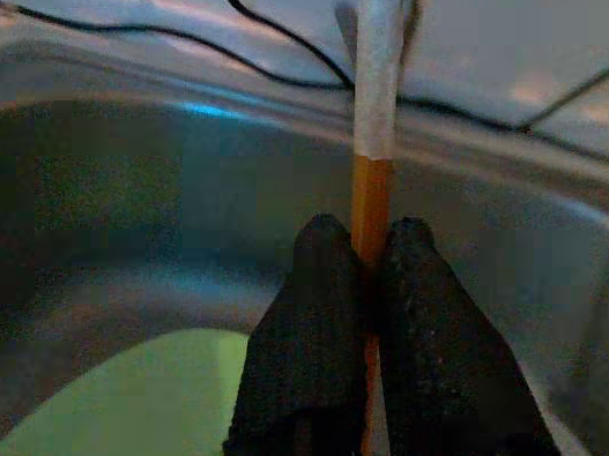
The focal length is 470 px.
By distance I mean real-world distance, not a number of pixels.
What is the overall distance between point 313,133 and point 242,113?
0.05 metres

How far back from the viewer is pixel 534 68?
359 millimetres

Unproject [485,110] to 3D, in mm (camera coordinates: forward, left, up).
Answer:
(374, -152, 99)

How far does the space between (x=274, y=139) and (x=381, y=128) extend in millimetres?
229

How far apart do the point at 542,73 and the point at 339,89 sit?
0.552 feet

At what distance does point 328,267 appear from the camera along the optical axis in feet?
0.25

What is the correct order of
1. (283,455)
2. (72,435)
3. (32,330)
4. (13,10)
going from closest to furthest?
1. (283,455)
2. (72,435)
3. (32,330)
4. (13,10)

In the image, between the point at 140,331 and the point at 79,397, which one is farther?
the point at 140,331

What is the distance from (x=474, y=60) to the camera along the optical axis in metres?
0.36

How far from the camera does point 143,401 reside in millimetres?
280

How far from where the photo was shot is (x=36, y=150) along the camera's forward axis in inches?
10.41

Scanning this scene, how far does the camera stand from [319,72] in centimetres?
35.5

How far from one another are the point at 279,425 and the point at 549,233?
315 millimetres

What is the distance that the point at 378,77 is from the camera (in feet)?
0.27

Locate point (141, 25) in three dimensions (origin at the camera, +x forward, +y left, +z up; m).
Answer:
(0.353, 0.126, 0.156)

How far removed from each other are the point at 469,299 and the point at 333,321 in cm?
2.4

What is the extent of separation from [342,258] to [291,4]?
313mm

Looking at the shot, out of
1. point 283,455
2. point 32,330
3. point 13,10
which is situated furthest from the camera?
point 13,10

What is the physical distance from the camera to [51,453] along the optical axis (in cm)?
25.1

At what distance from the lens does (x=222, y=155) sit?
31.4 cm

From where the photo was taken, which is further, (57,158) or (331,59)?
(331,59)

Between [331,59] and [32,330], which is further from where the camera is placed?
[331,59]

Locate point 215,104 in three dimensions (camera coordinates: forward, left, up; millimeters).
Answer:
(305, 59, 82)
